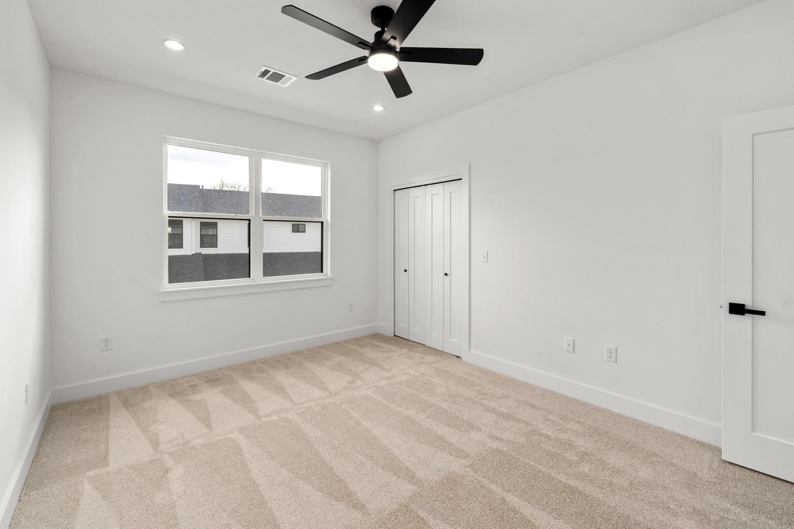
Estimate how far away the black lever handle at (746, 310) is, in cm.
187.4
